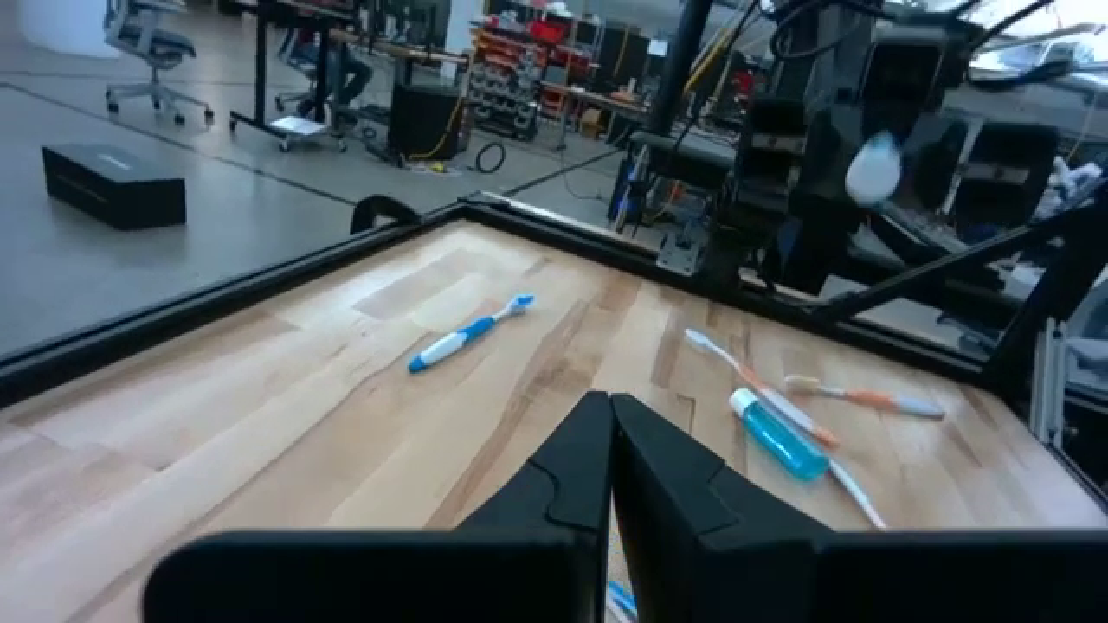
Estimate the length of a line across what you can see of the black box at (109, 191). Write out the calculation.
Real span ~ 26.4 cm
Edge pixels: (97, 218), (128, 153)
Span in the image = sqrt((128 - 97)**2 + (218 - 153)**2) = 72 px
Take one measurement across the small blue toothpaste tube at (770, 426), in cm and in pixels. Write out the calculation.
Real span ~ 7.3 cm
Edge pixels: (735, 391), (818, 474)
Span in the image = sqrt((818 - 735)**2 + (474 - 391)**2) = 117 px
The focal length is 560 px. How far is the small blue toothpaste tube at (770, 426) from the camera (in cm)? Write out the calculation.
Depth = focal length * real span / span in the image = 560 * 7.3 / 117 = 34.9 cm
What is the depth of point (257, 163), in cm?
256.1
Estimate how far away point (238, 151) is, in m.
2.627
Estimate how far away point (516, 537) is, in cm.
3.5
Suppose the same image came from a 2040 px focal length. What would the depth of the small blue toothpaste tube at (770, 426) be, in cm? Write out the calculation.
Depth = focal length * real span / span in the image = 2040 * 7.3 / 117 = 127.3 cm
